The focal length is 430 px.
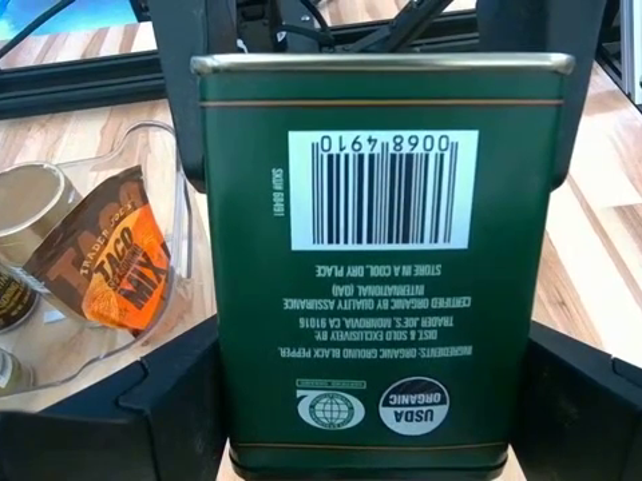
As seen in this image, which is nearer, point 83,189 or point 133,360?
point 133,360

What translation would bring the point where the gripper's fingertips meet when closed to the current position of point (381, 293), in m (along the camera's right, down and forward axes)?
(-0.001, -0.011, -0.037)

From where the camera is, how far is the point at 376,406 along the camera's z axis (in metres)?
0.079

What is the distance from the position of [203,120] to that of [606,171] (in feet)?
1.325

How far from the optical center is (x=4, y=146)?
46.6cm

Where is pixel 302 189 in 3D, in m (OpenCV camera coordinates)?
(-0.003, -0.008, 0.067)

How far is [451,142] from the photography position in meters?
0.064

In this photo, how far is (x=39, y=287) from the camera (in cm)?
26.4

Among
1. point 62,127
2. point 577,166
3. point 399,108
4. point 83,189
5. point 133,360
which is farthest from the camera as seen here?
point 62,127

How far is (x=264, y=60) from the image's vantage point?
2.44 inches

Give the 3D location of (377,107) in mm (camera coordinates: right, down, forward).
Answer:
(8, -19, 63)

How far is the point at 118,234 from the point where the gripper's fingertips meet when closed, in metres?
0.194

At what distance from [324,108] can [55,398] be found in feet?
1.032

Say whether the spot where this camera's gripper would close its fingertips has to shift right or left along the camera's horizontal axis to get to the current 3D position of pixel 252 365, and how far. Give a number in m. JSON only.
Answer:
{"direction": "left", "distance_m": 0.024}

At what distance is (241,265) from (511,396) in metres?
0.054

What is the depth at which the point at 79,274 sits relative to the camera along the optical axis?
232 millimetres

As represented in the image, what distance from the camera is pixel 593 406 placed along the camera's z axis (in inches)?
2.56

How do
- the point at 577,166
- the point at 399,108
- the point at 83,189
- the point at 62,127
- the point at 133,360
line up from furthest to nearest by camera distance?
the point at 62,127 → the point at 83,189 → the point at 577,166 → the point at 133,360 → the point at 399,108

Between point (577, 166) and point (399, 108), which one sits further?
point (577, 166)

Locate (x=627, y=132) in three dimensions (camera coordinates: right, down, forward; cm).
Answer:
(28.4, -10.0, 39.3)

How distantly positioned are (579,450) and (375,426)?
34 millimetres

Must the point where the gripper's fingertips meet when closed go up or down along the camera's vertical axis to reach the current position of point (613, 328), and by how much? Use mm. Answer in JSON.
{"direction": "down", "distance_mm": 39}

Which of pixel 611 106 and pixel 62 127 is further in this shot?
pixel 62 127

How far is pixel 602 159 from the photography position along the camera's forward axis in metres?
0.377

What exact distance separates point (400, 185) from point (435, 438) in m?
0.049

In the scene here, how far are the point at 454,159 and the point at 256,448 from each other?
6.4 centimetres

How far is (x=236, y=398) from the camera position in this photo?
0.079 meters
